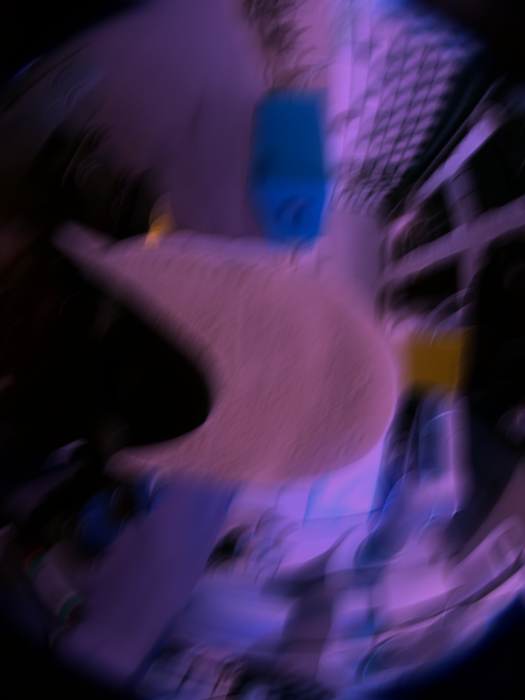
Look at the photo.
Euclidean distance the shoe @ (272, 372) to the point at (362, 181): 7156 mm.
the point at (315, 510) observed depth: 1661 mm.
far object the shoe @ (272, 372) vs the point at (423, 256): The point at (423, 256).
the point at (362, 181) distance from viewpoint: 4668 mm.
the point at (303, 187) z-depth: 324 mm.
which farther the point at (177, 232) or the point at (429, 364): The point at (177, 232).
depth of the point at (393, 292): 5641 mm.
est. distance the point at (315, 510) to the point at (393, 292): 6023 mm.
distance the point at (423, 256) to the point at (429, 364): 5870 mm.
